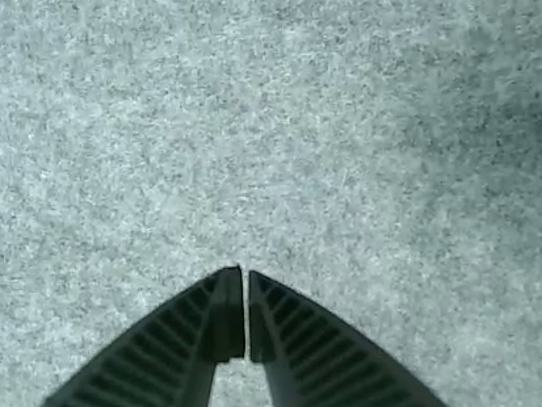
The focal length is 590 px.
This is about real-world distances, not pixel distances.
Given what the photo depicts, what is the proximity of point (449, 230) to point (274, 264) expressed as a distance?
62 millimetres

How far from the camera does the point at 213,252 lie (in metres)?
0.222

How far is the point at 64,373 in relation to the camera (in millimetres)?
252

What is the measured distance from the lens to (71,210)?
0.783 feet

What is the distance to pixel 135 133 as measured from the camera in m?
0.224

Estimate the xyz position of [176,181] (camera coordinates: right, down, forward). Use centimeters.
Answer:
(-3.5, -0.8, 22.2)

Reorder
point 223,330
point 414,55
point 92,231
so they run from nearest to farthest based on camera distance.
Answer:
point 223,330 → point 414,55 → point 92,231

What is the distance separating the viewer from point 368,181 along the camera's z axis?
20.1 centimetres

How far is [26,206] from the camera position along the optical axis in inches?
9.62

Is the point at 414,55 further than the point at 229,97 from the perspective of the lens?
No

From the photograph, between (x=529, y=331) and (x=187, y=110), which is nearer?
(x=529, y=331)

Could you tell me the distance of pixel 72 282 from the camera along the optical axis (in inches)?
9.60

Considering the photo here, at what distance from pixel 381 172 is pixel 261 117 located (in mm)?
46

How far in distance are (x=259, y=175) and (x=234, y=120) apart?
2.2cm

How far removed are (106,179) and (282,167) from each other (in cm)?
7.2

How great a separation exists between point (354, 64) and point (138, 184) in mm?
93

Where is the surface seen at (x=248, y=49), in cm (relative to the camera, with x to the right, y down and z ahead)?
(-0.8, -5.4, 20.5)

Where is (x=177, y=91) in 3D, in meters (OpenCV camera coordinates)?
(-0.034, -0.041, 0.216)

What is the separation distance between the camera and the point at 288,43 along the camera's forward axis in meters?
0.201

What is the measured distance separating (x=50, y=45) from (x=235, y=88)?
0.255 ft

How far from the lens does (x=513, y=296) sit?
191mm

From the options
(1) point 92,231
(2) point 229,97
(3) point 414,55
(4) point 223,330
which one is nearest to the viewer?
(4) point 223,330
